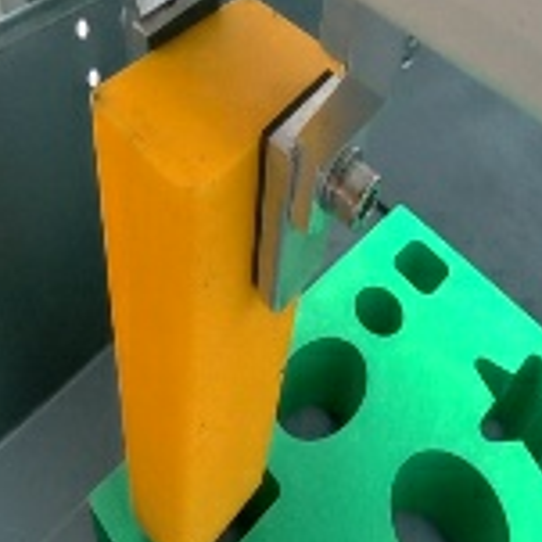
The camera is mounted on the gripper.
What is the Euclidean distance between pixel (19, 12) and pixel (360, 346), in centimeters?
Estimated: 20.4 centimeters.

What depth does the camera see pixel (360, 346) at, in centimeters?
Pixel (360, 346) sits about 29.7 centimeters away.

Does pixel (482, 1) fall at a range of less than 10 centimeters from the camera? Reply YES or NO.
YES.

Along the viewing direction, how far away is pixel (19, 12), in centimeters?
Looks like 24.7 centimeters.

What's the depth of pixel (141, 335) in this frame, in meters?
0.151 meters, roughly.

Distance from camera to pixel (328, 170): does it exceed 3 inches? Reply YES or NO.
YES.

